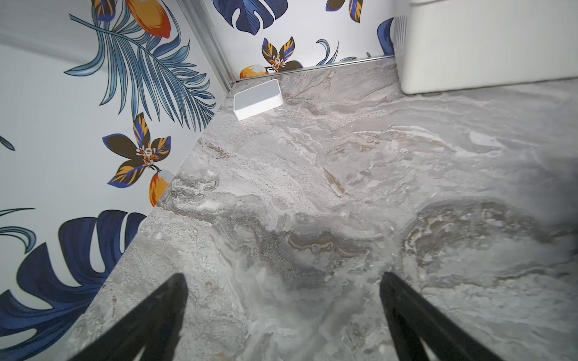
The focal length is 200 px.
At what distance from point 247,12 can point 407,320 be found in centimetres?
58.2

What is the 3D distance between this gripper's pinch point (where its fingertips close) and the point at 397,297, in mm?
48

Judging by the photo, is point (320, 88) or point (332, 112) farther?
point (320, 88)

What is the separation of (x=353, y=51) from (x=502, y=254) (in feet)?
1.444

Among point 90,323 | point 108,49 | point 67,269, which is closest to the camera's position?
point 90,323

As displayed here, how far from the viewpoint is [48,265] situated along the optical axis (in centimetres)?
25.9

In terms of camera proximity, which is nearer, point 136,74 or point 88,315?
point 88,315

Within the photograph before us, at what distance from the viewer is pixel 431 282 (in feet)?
0.586

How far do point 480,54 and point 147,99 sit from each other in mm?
504

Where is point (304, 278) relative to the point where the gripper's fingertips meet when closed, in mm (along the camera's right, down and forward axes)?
(20, 54, 113)

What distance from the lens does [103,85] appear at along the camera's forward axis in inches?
12.12

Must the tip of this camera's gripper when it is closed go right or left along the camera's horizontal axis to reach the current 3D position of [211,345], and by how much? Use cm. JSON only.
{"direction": "left", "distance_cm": 7.0}

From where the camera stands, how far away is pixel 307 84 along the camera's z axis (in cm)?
44.5

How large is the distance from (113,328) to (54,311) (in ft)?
1.113

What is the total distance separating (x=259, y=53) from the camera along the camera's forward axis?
0.538 metres

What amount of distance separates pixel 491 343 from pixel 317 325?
0.127 metres

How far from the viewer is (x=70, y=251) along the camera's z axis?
0.899 feet

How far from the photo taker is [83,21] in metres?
0.288

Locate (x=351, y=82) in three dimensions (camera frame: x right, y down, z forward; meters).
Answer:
(0.134, -0.165, 0.405)

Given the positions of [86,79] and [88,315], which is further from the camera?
[86,79]

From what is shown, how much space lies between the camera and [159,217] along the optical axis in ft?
1.040

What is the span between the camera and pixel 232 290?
0.220 m

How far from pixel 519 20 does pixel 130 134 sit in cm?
53.2

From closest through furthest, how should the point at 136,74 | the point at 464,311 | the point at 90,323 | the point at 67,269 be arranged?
the point at 464,311
the point at 90,323
the point at 67,269
the point at 136,74

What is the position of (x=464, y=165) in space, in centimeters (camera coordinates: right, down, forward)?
(21.2, -0.5, 23.7)

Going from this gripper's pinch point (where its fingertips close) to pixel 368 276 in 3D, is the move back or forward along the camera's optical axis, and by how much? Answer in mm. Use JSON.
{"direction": "forward", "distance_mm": 99}

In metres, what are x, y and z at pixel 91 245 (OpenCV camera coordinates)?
(-0.281, 0.103, 0.293)
